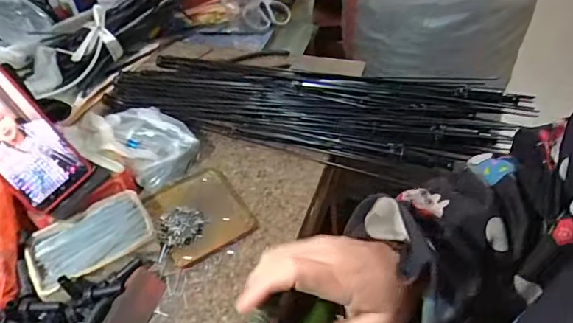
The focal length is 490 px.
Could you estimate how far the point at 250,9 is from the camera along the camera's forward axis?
3.090 feet

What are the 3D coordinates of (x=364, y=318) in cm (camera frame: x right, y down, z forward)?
(4.8, 9.8, 30.3)

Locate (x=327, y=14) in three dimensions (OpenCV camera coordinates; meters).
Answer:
(0.130, -0.467, 1.547)

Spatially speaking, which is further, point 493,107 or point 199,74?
point 199,74

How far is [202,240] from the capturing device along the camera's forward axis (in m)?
0.56

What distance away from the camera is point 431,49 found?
1089 mm

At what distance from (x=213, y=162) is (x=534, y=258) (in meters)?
0.41

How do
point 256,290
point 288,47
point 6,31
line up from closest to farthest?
point 256,290
point 6,31
point 288,47

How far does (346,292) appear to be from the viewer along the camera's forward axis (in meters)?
0.29

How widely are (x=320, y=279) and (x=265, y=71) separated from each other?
0.51m

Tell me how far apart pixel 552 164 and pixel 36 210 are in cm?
51.2

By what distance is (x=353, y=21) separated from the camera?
1.19 metres

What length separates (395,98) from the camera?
0.64m

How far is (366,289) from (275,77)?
0.47m

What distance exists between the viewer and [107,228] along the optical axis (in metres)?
0.56

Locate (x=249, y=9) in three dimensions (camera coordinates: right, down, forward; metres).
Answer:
(-0.072, -0.294, 0.943)

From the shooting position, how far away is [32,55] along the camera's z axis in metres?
0.74

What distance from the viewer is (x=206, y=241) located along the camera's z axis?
555 millimetres

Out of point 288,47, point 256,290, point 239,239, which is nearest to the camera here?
point 256,290

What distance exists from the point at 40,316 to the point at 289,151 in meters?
0.34

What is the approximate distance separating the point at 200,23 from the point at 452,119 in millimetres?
576

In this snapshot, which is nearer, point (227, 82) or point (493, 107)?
point (493, 107)

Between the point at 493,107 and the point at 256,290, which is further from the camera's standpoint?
the point at 493,107
